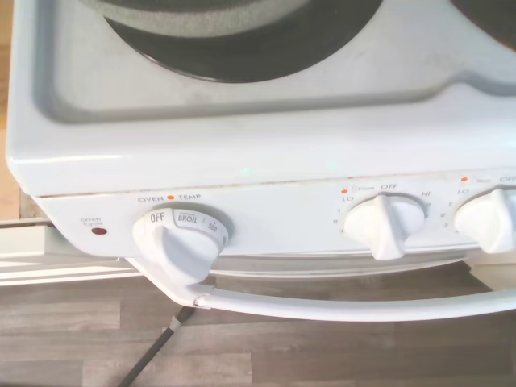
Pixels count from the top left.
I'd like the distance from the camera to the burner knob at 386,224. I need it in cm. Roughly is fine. 29cm
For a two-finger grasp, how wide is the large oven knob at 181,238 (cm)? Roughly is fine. 5cm
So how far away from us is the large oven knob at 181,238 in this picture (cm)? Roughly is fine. 30cm
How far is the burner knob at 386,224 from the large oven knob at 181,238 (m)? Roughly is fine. 0.12m
